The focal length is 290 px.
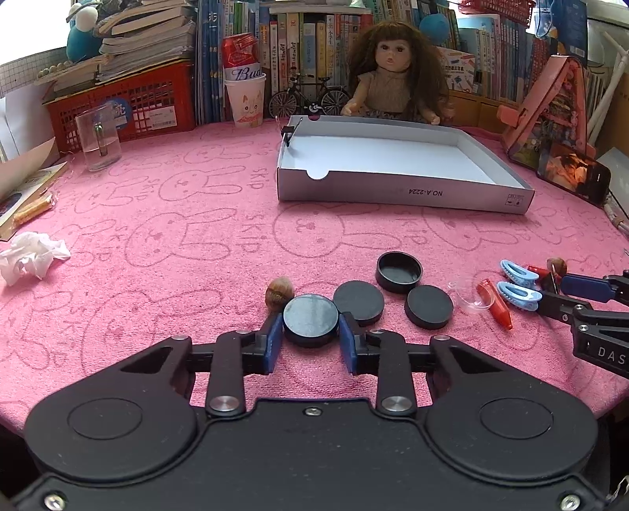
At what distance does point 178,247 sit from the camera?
23.6cm

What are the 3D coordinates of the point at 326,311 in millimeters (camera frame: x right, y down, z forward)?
(8, 37, 168)

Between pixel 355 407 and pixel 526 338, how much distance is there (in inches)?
7.18

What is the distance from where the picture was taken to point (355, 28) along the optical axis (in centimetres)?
48.6

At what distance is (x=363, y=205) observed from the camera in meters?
0.292

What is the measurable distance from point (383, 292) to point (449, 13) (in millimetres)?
704

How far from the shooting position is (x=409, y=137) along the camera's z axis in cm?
46.7

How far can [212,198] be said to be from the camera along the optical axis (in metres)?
0.301

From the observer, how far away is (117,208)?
288 mm

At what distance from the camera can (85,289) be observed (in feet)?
0.626

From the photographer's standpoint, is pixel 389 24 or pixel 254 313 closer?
pixel 254 313

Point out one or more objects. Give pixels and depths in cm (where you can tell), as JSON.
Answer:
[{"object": "walnut", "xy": [278, 292], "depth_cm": 18.1}, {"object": "red basket", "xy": [125, 106], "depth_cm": 48.1}, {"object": "glass", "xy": [98, 140]}, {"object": "black round cap", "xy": [311, 319], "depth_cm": 16.5}, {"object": "upturned black lid", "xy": [398, 272], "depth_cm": 20.9}]

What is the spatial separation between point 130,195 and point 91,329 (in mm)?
208

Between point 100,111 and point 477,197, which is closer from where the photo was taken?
point 477,197

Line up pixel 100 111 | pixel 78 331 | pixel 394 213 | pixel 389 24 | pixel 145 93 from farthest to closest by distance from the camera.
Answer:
1. pixel 145 93
2. pixel 389 24
3. pixel 100 111
4. pixel 394 213
5. pixel 78 331

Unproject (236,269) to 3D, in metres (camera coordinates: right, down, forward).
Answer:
(-0.058, 0.016, 0.218)

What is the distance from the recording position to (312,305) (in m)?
0.171

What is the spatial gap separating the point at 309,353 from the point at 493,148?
1.891 ft
